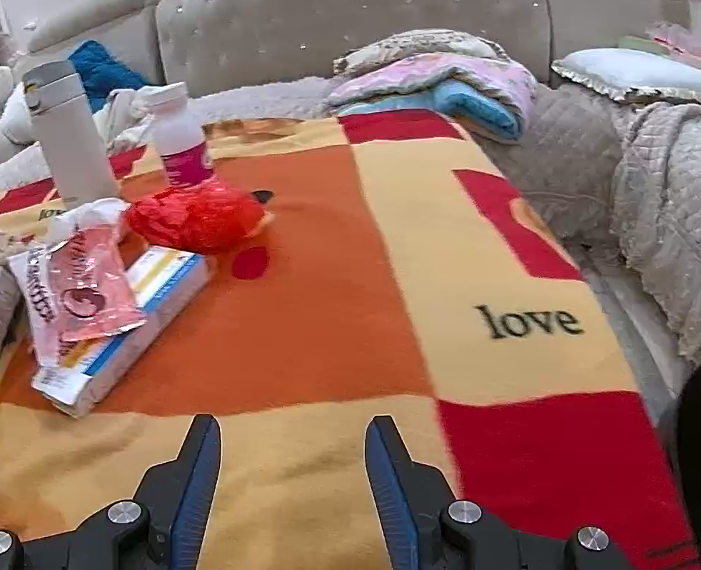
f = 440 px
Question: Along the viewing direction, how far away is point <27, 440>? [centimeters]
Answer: 17.2 centimeters

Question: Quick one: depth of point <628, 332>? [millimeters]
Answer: 870 millimeters

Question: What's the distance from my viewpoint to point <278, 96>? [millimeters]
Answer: 1192 millimeters

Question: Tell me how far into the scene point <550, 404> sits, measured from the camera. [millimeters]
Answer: 173 millimeters

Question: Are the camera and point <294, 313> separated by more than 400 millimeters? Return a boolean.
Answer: false

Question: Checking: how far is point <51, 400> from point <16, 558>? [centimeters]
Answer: 16.4 centimeters

